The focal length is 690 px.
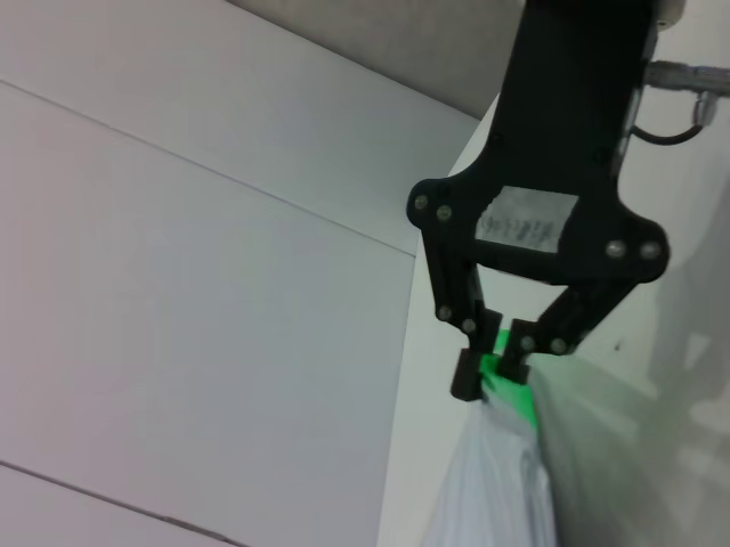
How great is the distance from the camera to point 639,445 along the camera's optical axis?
0.979ft

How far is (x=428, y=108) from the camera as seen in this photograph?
110.2 centimetres

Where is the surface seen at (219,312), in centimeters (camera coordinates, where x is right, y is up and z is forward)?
(-13.3, -3.5, 67.2)

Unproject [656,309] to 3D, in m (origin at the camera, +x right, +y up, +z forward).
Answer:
(0.139, -0.015, 0.327)

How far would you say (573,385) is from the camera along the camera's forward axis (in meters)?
0.368

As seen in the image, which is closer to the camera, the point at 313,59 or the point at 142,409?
the point at 142,409

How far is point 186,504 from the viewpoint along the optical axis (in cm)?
53.7

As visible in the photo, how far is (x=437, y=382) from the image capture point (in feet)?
1.944

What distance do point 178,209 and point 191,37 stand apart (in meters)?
0.333

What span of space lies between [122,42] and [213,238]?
330 millimetres

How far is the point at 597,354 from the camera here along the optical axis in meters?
0.358

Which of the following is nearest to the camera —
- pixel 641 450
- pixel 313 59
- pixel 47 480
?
pixel 641 450

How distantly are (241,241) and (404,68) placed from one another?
1.600 feet

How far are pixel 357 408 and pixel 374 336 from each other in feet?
0.320

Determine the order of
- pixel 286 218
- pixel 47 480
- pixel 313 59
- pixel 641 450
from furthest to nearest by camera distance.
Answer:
pixel 313 59 → pixel 286 218 → pixel 47 480 → pixel 641 450

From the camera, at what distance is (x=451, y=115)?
3.676 ft

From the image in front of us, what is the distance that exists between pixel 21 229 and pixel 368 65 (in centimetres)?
62.4

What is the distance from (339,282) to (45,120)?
35.8 cm

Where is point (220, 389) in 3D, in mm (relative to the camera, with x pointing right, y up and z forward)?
(-121, -100, 616)

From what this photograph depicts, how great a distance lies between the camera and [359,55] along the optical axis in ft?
3.545

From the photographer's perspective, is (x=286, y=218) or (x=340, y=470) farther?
(x=286, y=218)

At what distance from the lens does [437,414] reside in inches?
22.08

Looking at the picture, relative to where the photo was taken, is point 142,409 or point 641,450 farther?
point 142,409
